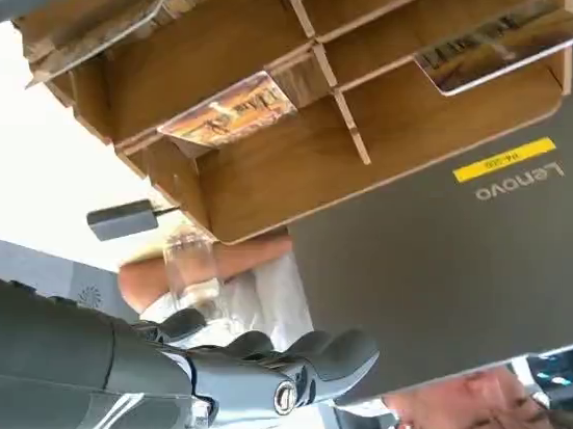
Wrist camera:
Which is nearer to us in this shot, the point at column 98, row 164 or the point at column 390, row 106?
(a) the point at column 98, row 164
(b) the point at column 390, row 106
b
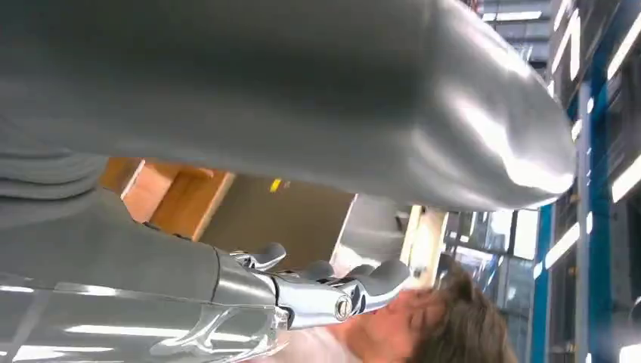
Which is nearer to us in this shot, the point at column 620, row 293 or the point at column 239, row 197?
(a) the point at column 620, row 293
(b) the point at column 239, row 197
b
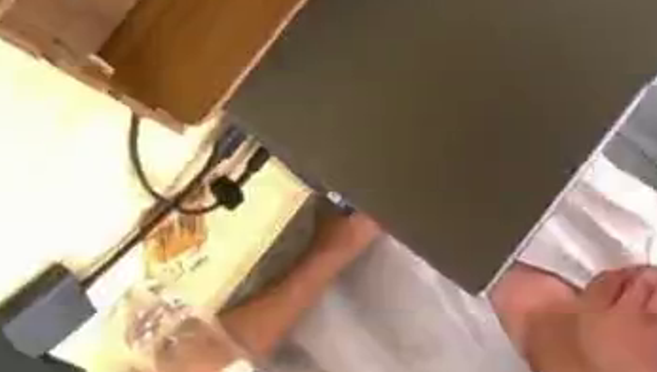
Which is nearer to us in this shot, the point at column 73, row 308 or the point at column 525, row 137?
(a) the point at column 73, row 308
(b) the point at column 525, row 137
b
